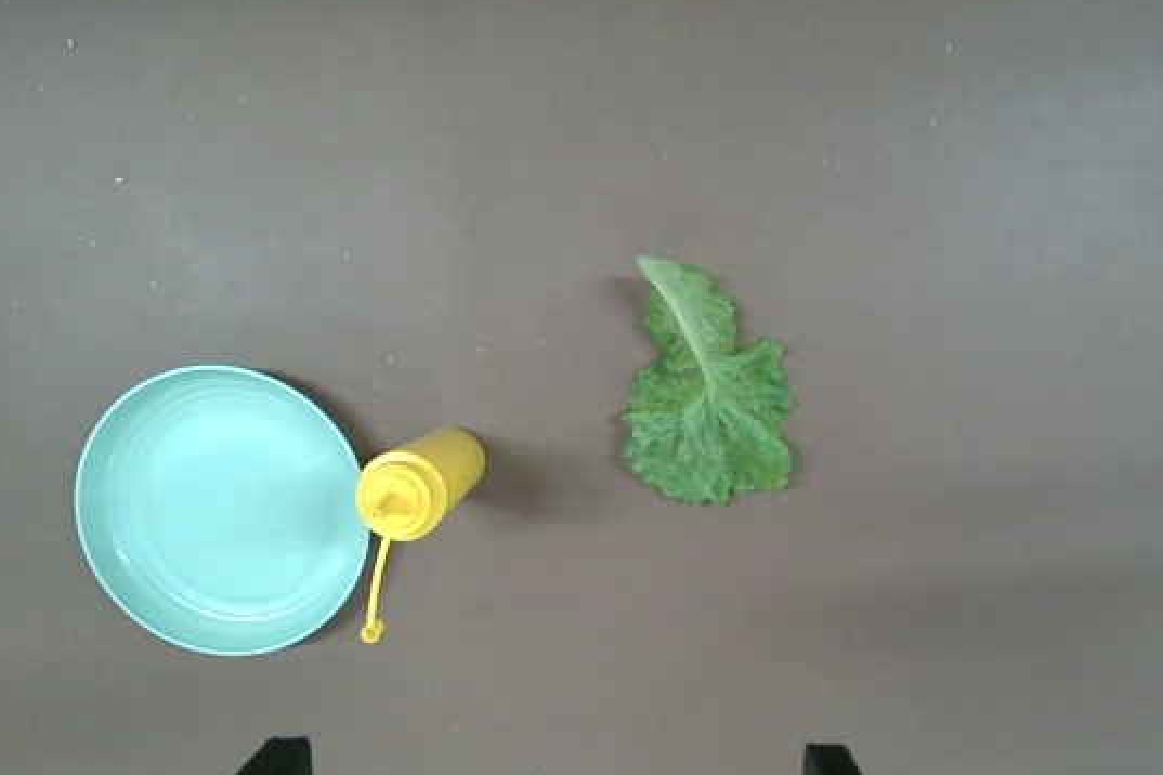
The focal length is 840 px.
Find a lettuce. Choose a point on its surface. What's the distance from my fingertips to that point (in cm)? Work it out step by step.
Where the fingertips would meet: at (565, 763), depth ≈ 16.4 cm
Lettuce: at (713, 399), depth ≈ 54.2 cm
Ahead = object depth - fingertip depth = 54.2 - 16.4 = 37.8 cm
Right of the fingertips ≈ 7.1 cm
Down from the fingertips ≈ -9.8 cm
Distance = √(ahead² + right² + down²) = √(37.8² + 7.1² + (-9.8)²) = 39.7 cm
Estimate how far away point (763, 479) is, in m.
0.566
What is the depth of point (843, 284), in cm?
55.3
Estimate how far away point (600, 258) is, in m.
0.552
